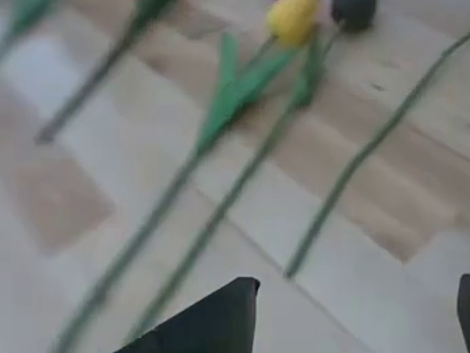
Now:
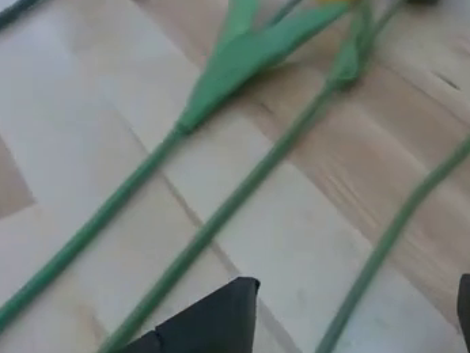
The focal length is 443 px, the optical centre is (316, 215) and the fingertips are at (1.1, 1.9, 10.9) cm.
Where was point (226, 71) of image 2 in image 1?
[222, 108]
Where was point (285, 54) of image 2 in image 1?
[259, 89]
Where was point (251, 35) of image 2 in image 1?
[236, 81]
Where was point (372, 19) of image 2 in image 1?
[319, 51]
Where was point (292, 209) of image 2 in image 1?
[272, 189]
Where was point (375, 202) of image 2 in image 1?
[326, 176]
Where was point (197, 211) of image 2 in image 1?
[214, 200]
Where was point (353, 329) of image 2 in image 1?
[312, 250]
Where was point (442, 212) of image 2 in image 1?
[369, 174]
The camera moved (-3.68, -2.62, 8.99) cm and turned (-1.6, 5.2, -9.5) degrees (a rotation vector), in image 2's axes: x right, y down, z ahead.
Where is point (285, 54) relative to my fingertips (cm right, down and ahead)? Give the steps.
Same point in image 1: (259, 89)
Lens distortion: small
With the camera's turn undone = (259, 89) rotated by (1.6, -5.2, 9.5) degrees = (240, 62)
Disparity in x = 240 − 285 = -45 px
Pixels from centre = 240 − 316 = -76 px
Depth = (focal length × move right − pixels from centre × move ahead) ÷ disparity = (443 × (-3.68) − (-76) × 8.99) ÷ (-45) = (-1630.24 − (-683.24)) ÷ (-45) = -947 ÷ (-45) = 21.0 cm
Right of the camera = (x − centre x) × depth ÷ focal length = (285 − 316) × 21.0 ÷ 443 = -1.5 cm
Down from the camera = (y − centre y) × depth ÷ focal length = (54 − 215) × 21.0 ÷ 443 = -7.6 cm
From the fingertips = (right, down, depth) − fingertips = (-1.5, -7.6, 21.0) − (1.1, 1.9, 10.9) = (-2.6, -9.5, 10.1) cm
Between the fingers? no
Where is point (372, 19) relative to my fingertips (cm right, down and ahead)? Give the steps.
Same point in image 1: (319, 51)
Lens distortion: small
With the camera's turn undone = (319, 51) rotated by (1.6, -5.2, 9.5) degrees = (307, 36)
Disparity in x = 307 − 372 = -65 px
Pixels from centre = 307 − 316 = -9 px
Depth = (focal length × move right − pixels from centre × move ahead) ÷ disparity = (443 × (-3.68) − (-9) × 8.99) ÷ (-65) = (-1630.24 − (-80.91)) ÷ (-65) = -1549.33 ÷ (-65) = 23.8 cm
Right of the camera = (x − centre x) × depth ÷ focal length = (372 − 316) × 23.8 ÷ 443 = 3.0 cm
Down from the camera = (y − centre y) × depth ÷ focal length = (19 − 215) × 23.8 ÷ 443 = -10.5 cm
From the fingertips = (right, down, depth) − fingertips = (3.0, -10.5, 23.8) − (1.1, 1.9, 10.9) = (1.9, -12.4, 12.9) cm
Between the fingers? no
